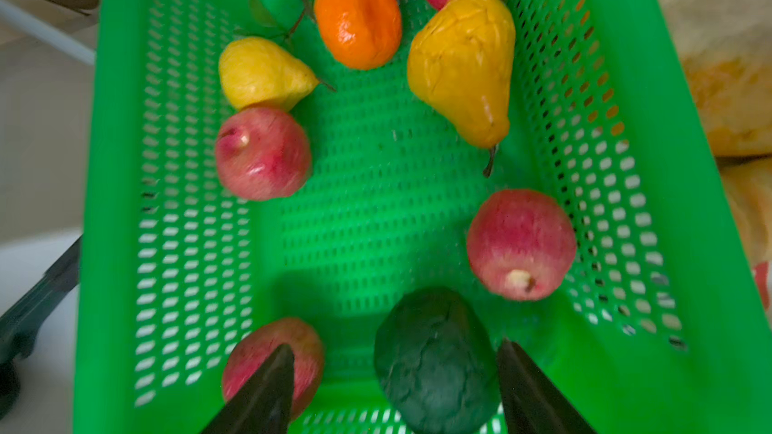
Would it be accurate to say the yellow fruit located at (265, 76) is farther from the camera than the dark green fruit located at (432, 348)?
Yes

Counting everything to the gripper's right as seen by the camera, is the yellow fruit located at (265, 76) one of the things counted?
No

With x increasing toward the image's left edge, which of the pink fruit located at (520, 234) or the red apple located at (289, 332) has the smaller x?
The pink fruit

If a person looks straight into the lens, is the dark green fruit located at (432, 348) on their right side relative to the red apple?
No

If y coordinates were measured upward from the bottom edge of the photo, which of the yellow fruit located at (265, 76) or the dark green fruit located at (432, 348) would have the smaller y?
The dark green fruit

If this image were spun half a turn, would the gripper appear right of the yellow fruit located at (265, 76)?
No

